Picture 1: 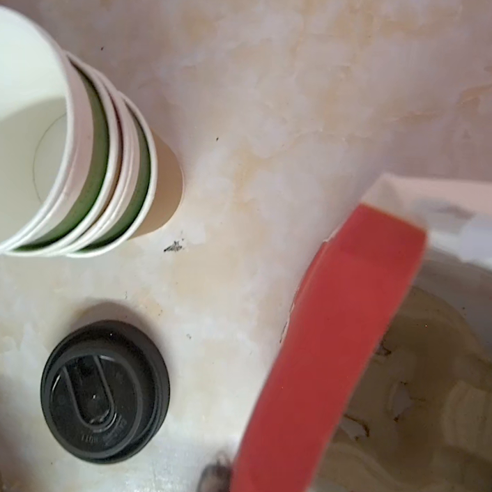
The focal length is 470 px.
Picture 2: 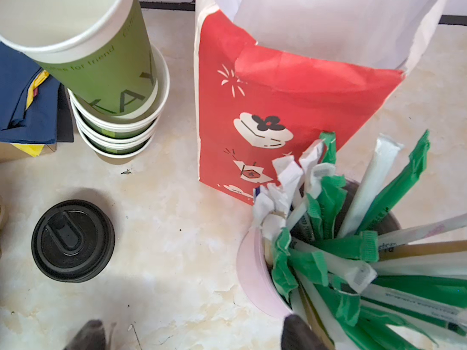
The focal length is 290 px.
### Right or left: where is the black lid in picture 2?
left

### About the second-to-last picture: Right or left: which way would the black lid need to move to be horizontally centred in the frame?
right

